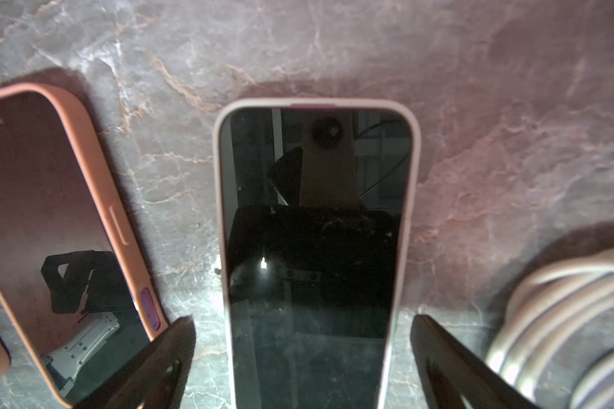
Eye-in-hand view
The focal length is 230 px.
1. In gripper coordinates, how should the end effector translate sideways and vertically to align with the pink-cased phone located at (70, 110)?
Left 0.093 m / up 0.076 m.
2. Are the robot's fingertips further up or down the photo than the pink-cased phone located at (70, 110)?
Down.
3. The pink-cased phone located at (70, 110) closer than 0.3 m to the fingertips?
Yes.
